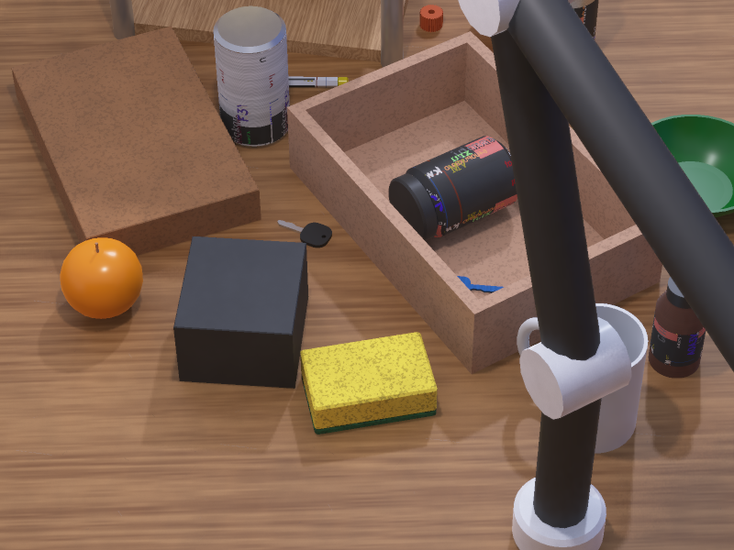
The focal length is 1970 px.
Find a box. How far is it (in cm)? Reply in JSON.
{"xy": [136, 143], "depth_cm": 179.9}
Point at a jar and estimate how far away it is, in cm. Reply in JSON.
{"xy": [455, 188], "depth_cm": 172.2}
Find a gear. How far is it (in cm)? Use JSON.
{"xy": [431, 18], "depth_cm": 195.5}
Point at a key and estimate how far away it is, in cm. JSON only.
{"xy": [310, 233], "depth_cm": 176.8}
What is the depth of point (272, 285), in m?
1.634
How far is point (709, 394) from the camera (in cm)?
164.0
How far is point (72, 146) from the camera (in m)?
1.797
